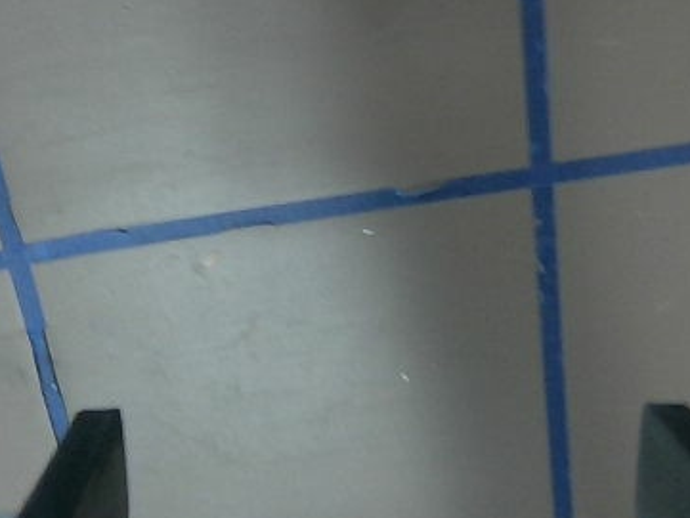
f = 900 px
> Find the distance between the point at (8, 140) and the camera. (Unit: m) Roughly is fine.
0.38 m.
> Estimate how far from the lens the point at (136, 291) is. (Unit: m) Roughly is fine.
0.41 m.
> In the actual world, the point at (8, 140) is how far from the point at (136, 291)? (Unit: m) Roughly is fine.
0.09 m.
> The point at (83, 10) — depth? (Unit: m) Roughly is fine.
0.37 m.
